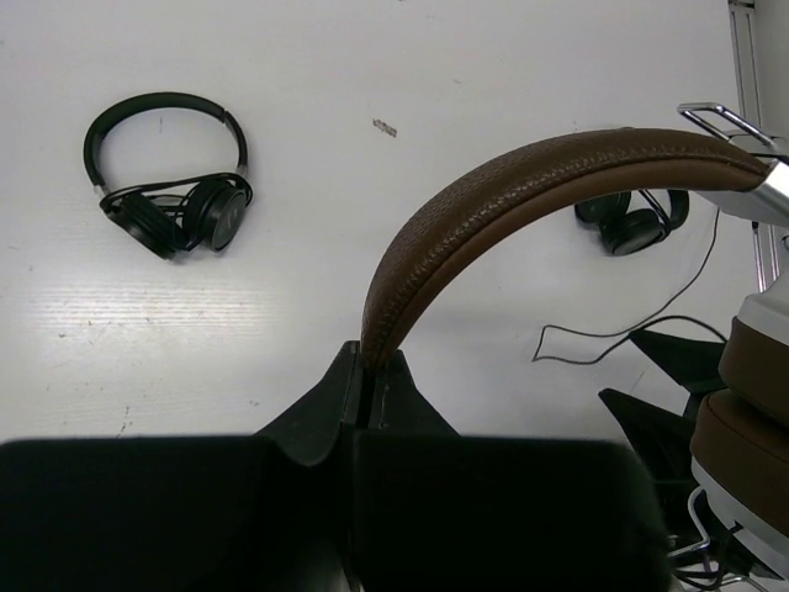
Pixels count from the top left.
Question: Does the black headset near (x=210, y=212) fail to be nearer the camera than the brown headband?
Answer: yes

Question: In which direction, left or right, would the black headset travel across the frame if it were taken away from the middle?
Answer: left

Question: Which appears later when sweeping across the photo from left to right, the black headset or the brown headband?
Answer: the brown headband

